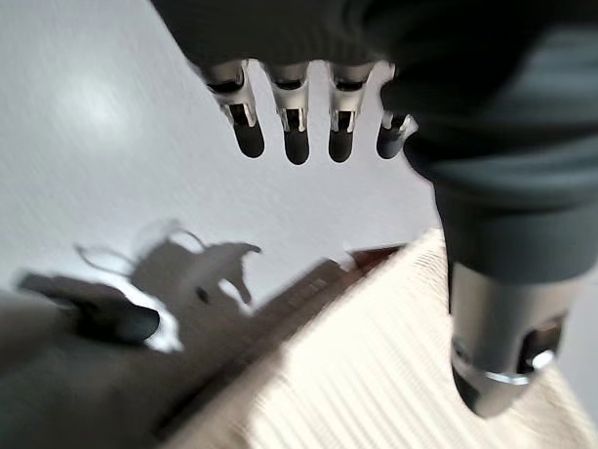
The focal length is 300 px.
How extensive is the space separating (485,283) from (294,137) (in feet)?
0.404

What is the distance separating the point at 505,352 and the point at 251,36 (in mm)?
98

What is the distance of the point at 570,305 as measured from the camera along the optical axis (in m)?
0.066

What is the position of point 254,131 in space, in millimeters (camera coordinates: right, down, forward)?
(-23, -48, 160)

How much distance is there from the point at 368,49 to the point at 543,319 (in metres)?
0.070

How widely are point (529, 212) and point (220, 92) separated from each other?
117 mm

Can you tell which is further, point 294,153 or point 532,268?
point 294,153

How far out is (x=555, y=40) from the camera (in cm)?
4.2

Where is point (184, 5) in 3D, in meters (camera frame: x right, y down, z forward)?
(-0.025, -0.047, 0.070)

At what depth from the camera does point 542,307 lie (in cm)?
6.5

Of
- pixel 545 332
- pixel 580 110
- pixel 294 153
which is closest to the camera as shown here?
pixel 580 110

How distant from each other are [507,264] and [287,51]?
0.069 meters

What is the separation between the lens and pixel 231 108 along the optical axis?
0.141 metres

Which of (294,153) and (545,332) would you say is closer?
(545,332)

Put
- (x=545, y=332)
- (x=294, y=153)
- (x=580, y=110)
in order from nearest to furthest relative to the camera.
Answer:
(x=580, y=110) < (x=545, y=332) < (x=294, y=153)

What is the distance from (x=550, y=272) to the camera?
60 millimetres

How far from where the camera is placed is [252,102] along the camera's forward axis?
145mm

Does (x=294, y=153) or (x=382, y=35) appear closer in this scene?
(x=382, y=35)

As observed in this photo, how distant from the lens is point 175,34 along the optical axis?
0.081 metres

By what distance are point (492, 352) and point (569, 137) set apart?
5.5cm

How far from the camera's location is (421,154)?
6.3 cm

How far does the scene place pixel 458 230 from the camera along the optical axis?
6.7 centimetres

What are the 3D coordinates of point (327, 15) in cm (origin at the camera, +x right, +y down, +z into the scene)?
(0.6, -4.1, 6.3)
